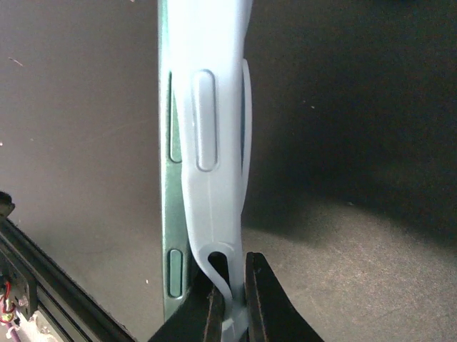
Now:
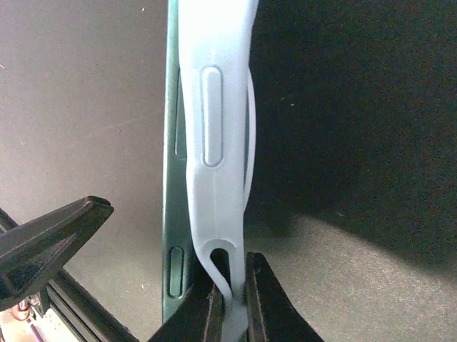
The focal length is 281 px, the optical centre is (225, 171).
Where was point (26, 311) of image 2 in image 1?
[10, 313]
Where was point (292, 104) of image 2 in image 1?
[313, 106]
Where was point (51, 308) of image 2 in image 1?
[39, 309]
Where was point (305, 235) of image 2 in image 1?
[318, 225]
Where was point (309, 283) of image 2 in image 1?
[319, 270]
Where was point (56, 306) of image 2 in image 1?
[44, 307]
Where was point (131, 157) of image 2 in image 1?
[150, 152]
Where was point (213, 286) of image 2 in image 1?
on the gripper
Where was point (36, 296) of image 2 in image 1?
[25, 297]
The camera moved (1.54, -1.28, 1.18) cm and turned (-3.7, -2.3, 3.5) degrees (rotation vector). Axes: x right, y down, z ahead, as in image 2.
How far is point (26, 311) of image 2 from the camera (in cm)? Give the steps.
Same point in image 1: (10, 313)
Lens distortion: small
With the camera's turn undone = (10, 313) rotated by (3.7, 2.3, -3.5) degrees = (41, 299)
Disparity in x = 41 - 26 = 15 px
Pixels from centre = 41 - 225 = -184 px
Depth = (focal length * move right - pixels from centre * move ahead) / disparity = (281 * 1.54 - (-184) * 1.18) / 15 = (432.74 - (-217.12)) / 15 = 649.86 / 15 = 43.3 cm
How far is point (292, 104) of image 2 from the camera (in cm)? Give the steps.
Same point in image 1: (313, 106)
Lens distortion: small
With the camera's turn undone = (313, 106) rotated by (3.7, 2.3, -3.5) degrees = (322, 80)
Disparity in x = 322 - 292 = 30 px
Pixels from centre = 322 - 225 = 97 px
Depth = (focal length * move right - pixels from centre * move ahead) / disparity = (281 * 1.54 - 97 * 1.18) / 30 = (432.74 - 114.46) / 30 = 318.28 / 30 = 10.6 cm
